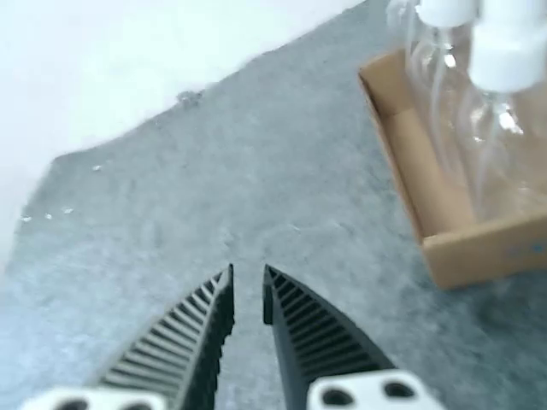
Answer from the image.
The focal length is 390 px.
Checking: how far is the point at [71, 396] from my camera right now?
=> 7 centimetres
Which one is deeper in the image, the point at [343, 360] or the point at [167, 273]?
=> The point at [167, 273]
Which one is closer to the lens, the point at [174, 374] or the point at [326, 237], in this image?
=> The point at [174, 374]
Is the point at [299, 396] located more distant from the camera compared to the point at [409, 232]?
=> Nope
